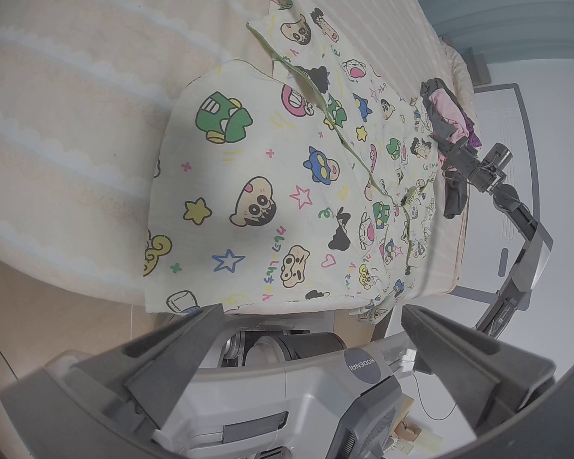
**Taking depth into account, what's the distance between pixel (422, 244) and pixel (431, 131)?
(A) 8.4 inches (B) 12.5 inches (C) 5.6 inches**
B

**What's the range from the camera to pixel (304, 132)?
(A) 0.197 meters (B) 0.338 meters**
A

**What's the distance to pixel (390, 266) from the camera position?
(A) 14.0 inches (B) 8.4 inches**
A

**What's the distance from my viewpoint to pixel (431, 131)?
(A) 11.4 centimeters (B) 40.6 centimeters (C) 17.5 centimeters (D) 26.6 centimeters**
B

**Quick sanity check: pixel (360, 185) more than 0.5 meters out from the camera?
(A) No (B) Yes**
A

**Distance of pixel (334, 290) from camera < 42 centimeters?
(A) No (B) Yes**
B

